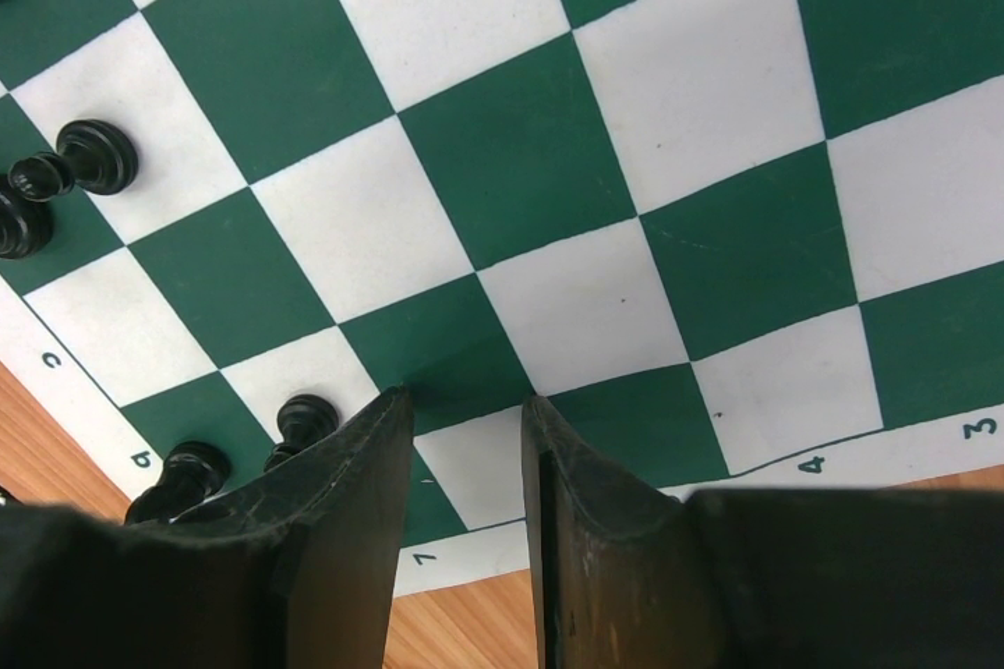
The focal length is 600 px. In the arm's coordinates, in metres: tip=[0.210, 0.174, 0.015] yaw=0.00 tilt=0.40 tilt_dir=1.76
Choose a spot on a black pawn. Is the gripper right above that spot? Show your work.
Black pawn: at (92, 163)
Going straight down, the gripper lands at: (464, 398)
Gap right in the picture ≈ -0.074 m
Gap up in the picture ≈ 0.060 m
Picture right, in the arm's axes = (cos(yaw), sin(yaw)) = (cos(0.00), sin(0.00)) = (1.000, 0.000)
Picture up, in the arm's axes = (-sin(yaw), cos(yaw)) = (0.000, 1.000)
Move = gap right × picture right + gap up × picture up = -0.074 × (1.000, 0.000) + 0.060 × (0.000, 1.000) = (-0.074, 0.060) m
Goal = tip + move = (0.210, 0.174) + (-0.074, 0.060) = (0.136, 0.234) m
Length of the move = √((-0.074)² + 0.060²) = 0.095 m
Lined up (within 0.02 m)? 0.095 ≥ 0.02, so no
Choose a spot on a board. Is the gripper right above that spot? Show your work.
Board: at (700, 216)
Going straight down, the gripper lands at: (464, 398)
Gap right in the picture ≈ 0.050 m
Gap up in the picture ≈ 0.049 m
Picture right, in the arm's axes = (cos(yaw), sin(yaw)) = (cos(0.00), sin(0.00)) = (1.000, 0.000)
Picture up, in the arm's axes = (-sin(yaw), cos(yaw)) = (0.000, 1.000)
Move = gap right × picture right + gap up × picture up = 0.050 × (1.000, 0.000) + 0.049 × (0.000, 1.000) = (0.050, 0.049) m
Goal = tip + move = (0.210, 0.174) + (0.050, 0.049) = (0.260, 0.223) m
Length of the move = √(0.050² + 0.049²) = 0.070 m
Lined up (within 0.02 m)? 0.070 ≥ 0.02, so no
